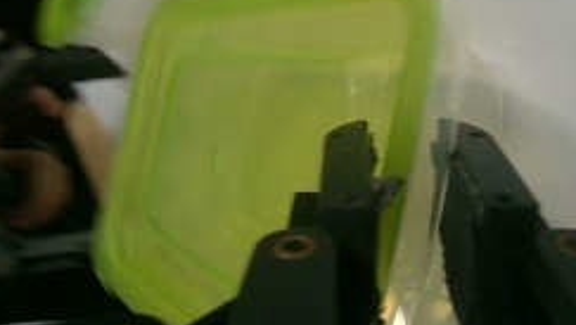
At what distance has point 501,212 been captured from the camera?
0.070 m

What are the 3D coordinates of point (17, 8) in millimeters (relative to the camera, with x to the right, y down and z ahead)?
(-538, -313, 1103)

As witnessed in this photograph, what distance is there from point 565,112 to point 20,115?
0.262 metres

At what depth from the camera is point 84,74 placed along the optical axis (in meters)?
0.283

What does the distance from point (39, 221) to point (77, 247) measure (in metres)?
0.040

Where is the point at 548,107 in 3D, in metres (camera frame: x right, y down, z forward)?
(0.070, -0.015, 0.130)

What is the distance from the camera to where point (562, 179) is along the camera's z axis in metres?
0.123

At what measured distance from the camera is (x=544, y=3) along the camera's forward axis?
0.450 feet

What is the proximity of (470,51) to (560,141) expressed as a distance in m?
0.043

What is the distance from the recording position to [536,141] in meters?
0.131

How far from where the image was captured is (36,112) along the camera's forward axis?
0.296 metres

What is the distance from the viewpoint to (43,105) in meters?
0.295

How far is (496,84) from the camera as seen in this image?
14.3 cm

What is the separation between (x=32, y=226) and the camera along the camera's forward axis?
11.17 inches

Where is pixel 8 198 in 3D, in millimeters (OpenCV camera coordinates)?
(-138, 17, 279)
